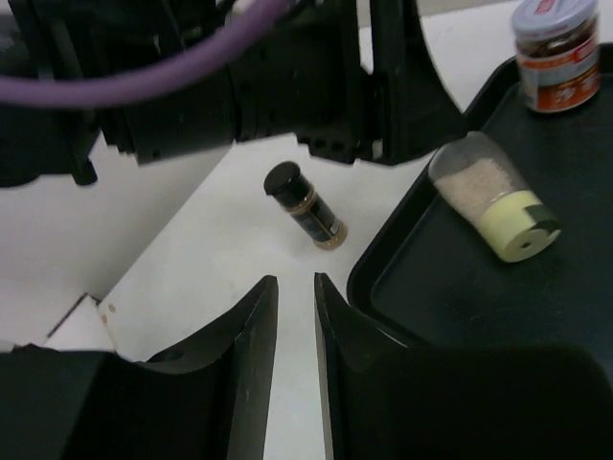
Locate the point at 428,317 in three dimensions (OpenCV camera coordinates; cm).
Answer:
(10.0, 7.0, 31.3)

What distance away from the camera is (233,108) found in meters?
0.173

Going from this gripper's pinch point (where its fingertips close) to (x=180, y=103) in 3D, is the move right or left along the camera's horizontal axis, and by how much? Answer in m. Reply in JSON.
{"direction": "left", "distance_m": 0.050}

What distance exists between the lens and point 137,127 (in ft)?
0.524

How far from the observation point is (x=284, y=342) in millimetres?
379

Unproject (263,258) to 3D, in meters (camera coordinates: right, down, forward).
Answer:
(-0.056, 0.031, 0.474)

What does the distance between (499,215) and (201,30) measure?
23.8 centimetres

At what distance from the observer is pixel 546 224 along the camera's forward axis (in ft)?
0.885

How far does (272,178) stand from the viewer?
1.202 ft

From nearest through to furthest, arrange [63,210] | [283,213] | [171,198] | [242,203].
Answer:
[283,213] → [242,203] → [63,210] → [171,198]

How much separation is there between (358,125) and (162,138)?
0.316 ft

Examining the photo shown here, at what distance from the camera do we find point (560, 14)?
29.9 cm

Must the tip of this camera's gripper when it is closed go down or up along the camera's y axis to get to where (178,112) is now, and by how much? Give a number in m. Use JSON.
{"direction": "up", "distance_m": 0.072}

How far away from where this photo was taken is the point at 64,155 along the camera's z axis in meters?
0.155

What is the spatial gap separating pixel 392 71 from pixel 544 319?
0.680 ft

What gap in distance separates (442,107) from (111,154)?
599 mm

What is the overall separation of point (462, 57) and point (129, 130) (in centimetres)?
47.7

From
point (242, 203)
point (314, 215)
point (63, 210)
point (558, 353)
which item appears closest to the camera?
point (558, 353)

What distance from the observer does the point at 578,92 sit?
0.339 meters

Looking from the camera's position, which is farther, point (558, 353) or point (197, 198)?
point (197, 198)

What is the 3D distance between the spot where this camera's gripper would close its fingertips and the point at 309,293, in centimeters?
25.4

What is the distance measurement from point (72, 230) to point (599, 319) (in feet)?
2.352

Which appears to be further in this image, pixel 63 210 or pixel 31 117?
pixel 63 210

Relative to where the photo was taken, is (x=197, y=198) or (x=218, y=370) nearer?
(x=218, y=370)

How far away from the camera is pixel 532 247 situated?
286 mm

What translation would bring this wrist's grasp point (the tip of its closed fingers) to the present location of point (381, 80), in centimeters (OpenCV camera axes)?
(4.2, -9.6, 3.9)

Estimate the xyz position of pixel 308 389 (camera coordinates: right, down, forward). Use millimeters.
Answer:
(1, 139, 335)
